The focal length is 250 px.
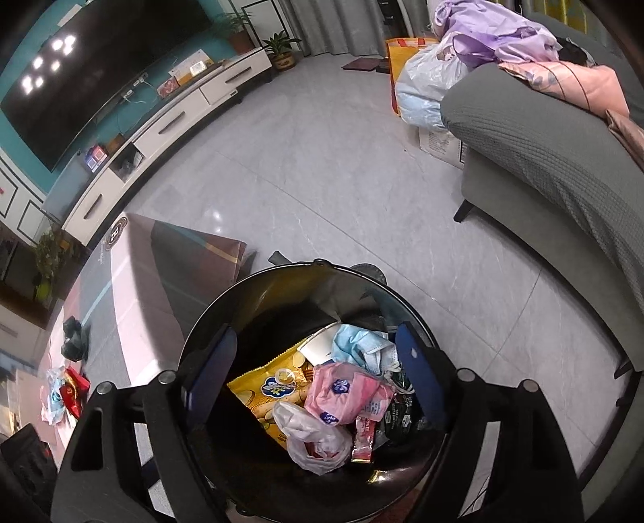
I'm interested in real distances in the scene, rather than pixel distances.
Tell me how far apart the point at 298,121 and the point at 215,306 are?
1.19 metres

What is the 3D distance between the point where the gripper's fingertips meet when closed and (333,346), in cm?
13.3

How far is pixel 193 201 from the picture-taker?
3.499ft

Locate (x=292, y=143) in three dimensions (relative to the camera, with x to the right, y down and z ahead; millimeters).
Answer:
(-123, -535, 1032)

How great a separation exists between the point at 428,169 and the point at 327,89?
962 millimetres

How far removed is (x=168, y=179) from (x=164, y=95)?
2.552 feet

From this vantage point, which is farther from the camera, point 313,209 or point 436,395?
point 313,209

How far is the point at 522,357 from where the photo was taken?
1.352ft

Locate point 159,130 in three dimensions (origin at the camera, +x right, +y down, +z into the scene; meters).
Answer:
(-1.103, -0.908, 1.280)

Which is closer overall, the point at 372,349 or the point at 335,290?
the point at 335,290

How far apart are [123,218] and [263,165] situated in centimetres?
71.5

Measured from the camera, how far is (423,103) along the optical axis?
57.5 cm

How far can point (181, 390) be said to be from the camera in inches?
2.53

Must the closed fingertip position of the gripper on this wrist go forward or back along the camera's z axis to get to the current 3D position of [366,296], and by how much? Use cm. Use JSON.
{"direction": "forward", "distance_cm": 6.6}

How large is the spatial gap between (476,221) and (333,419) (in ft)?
2.17

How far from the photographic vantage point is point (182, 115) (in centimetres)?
133.0

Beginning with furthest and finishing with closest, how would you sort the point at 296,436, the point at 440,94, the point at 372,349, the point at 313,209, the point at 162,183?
the point at 162,183 > the point at 313,209 > the point at 440,94 > the point at 372,349 > the point at 296,436

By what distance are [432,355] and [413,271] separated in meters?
0.56

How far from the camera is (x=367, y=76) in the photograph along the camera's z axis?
1.23m

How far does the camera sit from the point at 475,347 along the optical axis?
46.8 centimetres

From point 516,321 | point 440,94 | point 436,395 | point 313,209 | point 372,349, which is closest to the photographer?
point 436,395

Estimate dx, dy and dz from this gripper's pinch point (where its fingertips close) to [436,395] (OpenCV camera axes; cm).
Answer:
(3.8, 0.8, -6.2)

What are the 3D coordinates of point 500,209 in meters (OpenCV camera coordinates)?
(0.412, -0.116, 0.444)

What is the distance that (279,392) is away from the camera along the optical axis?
0.24m

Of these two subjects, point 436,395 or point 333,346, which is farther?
point 333,346

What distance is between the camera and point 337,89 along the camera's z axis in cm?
121.5

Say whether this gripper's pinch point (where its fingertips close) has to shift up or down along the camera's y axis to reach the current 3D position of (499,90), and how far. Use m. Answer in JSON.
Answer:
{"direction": "up", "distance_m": 0.358}
